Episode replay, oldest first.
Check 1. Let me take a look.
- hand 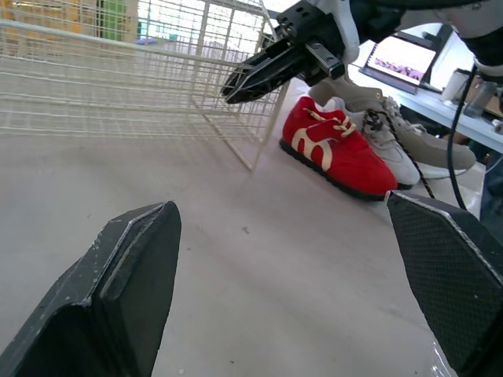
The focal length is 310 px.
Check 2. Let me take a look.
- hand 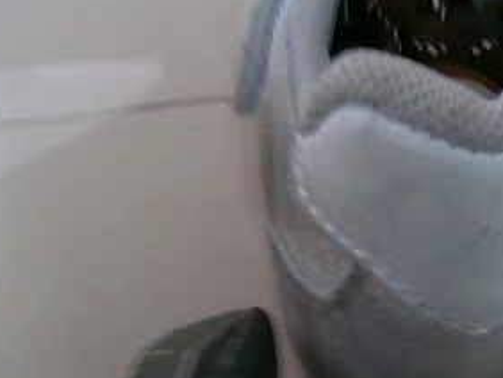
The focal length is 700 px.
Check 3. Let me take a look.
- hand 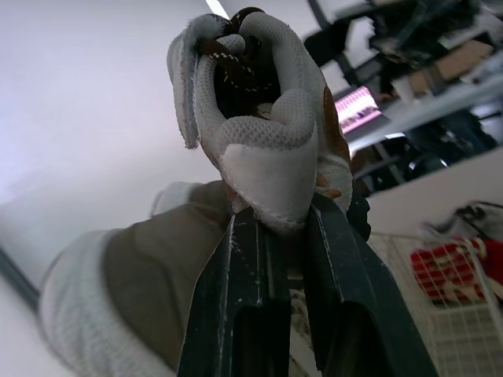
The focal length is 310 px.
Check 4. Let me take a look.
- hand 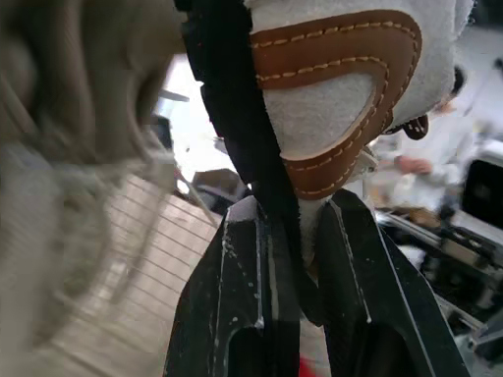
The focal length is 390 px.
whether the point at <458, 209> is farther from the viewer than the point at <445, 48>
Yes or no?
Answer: Yes.
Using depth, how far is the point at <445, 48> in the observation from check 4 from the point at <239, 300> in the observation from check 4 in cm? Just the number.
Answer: 5.9
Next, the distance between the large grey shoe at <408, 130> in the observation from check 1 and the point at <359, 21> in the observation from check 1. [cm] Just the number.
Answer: 21.6
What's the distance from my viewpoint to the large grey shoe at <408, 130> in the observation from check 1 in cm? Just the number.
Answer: 42.9
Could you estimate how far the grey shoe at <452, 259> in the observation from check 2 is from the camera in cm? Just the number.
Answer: 7.3
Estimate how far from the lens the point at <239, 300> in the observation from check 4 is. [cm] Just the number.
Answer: 6.2
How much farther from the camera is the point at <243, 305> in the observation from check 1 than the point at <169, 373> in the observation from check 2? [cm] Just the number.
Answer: 11.0
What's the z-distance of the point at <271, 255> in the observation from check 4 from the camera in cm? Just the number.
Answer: 6.9
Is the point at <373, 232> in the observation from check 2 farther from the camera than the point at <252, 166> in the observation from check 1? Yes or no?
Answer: No.
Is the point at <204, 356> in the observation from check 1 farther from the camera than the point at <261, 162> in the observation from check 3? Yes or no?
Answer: Yes.
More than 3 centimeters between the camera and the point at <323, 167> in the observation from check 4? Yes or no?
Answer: Yes.
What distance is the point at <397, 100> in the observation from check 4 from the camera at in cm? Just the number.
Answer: 7.2
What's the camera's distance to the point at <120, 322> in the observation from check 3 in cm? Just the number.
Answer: 17.0
